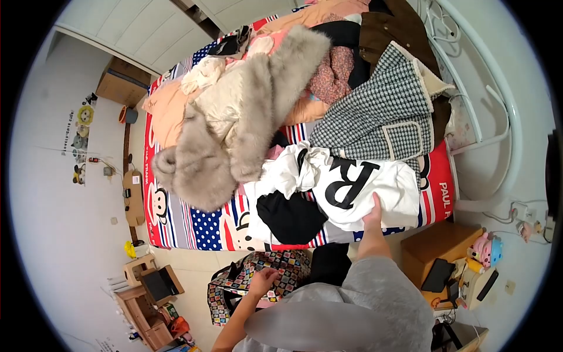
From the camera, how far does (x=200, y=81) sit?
75.1 cm

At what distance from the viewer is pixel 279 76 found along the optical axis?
614 mm

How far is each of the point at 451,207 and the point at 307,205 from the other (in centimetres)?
71.6

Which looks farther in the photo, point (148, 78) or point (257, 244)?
point (148, 78)

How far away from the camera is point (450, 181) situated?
57.9cm

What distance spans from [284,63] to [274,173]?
1.375ft

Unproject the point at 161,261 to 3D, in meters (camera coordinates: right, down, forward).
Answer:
(-1.487, 1.033, 1.590)

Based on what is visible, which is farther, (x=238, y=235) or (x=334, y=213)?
(x=238, y=235)

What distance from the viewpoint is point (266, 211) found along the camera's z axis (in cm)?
68.1

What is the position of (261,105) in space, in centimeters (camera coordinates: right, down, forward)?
(-9.1, -25.8, 62.9)

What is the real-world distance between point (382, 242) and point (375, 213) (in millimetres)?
180

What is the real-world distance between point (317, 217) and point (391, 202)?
30.4 cm

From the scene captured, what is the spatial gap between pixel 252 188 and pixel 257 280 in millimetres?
431

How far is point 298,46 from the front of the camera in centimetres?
52.9

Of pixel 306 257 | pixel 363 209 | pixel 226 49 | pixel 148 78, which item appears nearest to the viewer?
pixel 363 209

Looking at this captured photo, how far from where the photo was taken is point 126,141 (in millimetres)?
2072

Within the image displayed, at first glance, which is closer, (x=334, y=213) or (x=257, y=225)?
(x=334, y=213)

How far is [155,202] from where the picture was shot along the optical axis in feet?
3.471

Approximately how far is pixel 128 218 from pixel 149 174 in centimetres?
152.7

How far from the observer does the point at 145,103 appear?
3.696 ft

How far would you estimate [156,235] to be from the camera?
41.43 inches

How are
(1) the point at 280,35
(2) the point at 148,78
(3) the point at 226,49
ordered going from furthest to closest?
(2) the point at 148,78, (3) the point at 226,49, (1) the point at 280,35

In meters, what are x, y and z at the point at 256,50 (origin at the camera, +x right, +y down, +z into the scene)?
(-0.134, -0.575, 0.679)
